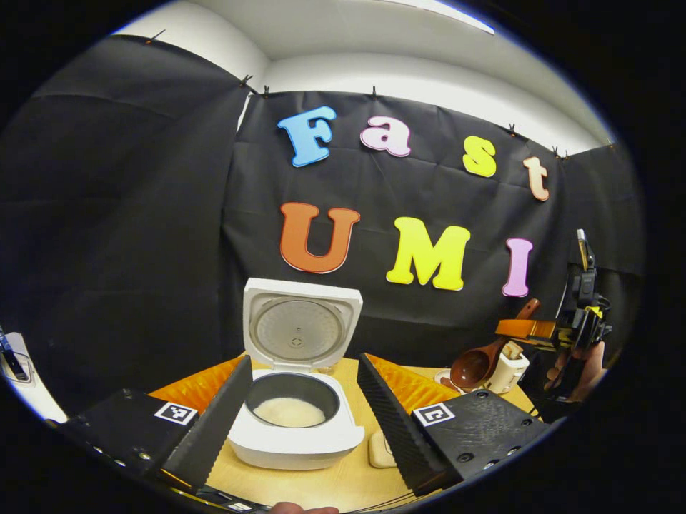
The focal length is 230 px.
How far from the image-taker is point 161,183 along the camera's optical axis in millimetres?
549

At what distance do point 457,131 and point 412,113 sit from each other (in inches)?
9.31

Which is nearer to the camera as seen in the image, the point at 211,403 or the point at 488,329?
the point at 211,403

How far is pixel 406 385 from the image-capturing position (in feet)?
0.335

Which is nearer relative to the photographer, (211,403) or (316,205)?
(211,403)

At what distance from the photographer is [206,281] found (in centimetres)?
78.2

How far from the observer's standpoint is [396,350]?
0.853 metres

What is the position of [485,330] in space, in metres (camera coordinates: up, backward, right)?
(-0.351, -0.798, 0.626)

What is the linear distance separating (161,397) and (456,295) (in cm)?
95.8

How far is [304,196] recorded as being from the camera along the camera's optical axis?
2.823 feet

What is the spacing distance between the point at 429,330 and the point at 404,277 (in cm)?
27.7

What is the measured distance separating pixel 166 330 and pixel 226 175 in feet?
2.463

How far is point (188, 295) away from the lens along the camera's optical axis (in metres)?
0.702

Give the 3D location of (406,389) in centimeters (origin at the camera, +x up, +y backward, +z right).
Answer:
(-7.8, -9.8, 3.6)

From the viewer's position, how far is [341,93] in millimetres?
843

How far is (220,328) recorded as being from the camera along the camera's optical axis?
2.800ft

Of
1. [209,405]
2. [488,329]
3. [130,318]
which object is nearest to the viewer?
[209,405]

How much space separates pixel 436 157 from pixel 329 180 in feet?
1.618

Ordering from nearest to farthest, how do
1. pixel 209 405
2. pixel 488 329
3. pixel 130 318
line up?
pixel 209 405, pixel 130 318, pixel 488 329

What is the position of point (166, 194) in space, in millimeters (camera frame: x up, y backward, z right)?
(248, -575, -589)

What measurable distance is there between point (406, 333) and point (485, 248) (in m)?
0.517

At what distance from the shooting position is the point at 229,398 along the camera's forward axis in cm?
8.8

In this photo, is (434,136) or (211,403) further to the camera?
(434,136)
